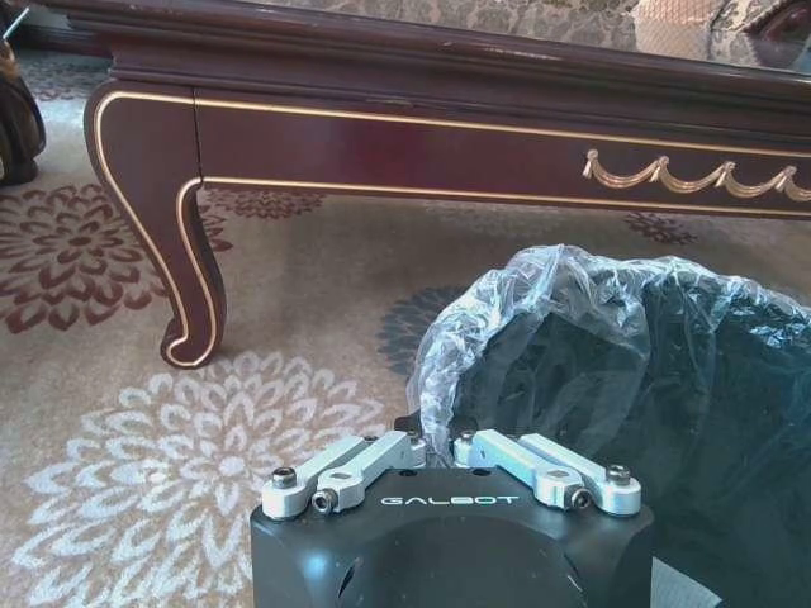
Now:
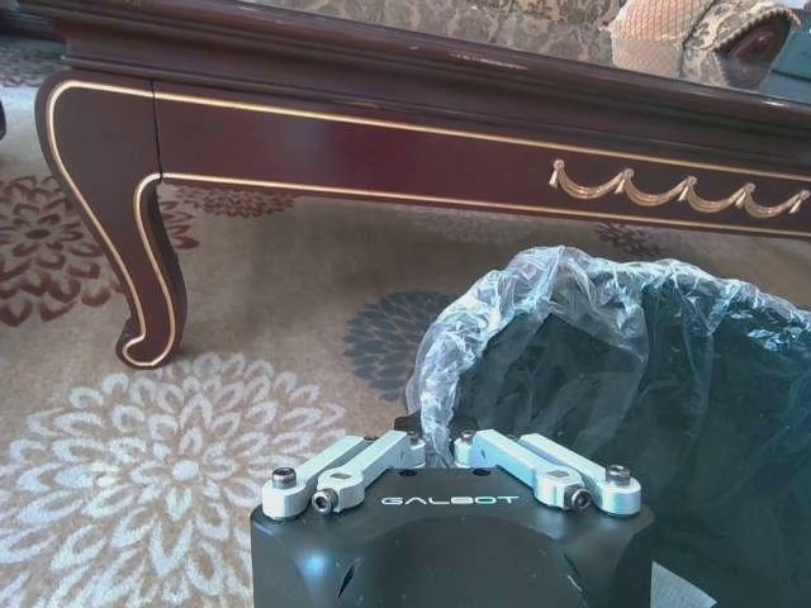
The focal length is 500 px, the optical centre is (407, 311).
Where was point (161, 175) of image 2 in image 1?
[202, 179]
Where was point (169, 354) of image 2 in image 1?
[210, 353]
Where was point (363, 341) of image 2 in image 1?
[396, 337]
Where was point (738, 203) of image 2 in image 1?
[778, 187]
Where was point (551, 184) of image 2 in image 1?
[585, 174]
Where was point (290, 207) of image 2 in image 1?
[318, 206]
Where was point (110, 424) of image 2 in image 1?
[159, 423]
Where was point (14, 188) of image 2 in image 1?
[55, 197]
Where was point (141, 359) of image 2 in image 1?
[184, 359]
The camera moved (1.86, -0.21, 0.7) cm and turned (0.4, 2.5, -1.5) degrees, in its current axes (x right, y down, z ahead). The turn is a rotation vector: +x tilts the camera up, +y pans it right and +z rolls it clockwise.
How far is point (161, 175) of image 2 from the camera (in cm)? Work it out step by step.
In image 1: (202, 179)
Lens distortion: small
Without the rotation = (202, 179) rotated by (-0.4, -2.5, 1.5) degrees = (180, 175)
Shift in x = 180 - 161 = 19 px
Pixels from centre = 180 - 407 = -227 px
Depth = (focal length * move right - pixels from centre * move ahead) / shift = (500 * 1.86 - (-227) * 0.7) / 19 = (930 - (-158.9)) / 19 = 1088.9 / 19 = 57.3 cm
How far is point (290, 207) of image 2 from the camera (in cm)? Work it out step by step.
In image 1: (318, 206)
Lens distortion: small
Without the rotation = (318, 206) rotated by (-0.4, -2.5, 1.5) degrees = (298, 206)
Shift in x = 298 - 290 = 8 px, too small to triangulate
Depth by eye: about 124.4 cm
